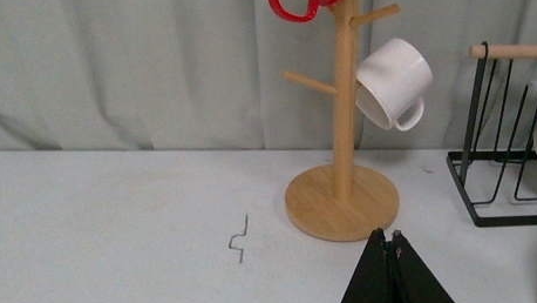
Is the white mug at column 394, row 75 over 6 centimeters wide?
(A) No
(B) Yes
(B)
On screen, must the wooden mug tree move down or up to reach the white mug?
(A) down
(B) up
(B)
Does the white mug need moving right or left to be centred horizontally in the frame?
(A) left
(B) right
(A)
